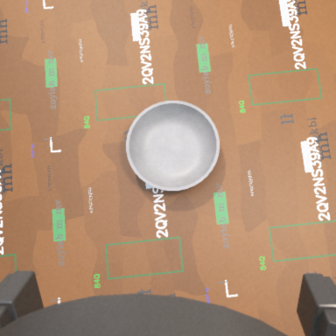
fingertips to the bowl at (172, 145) under 60 cm?
1: No
2: Yes
-> 2
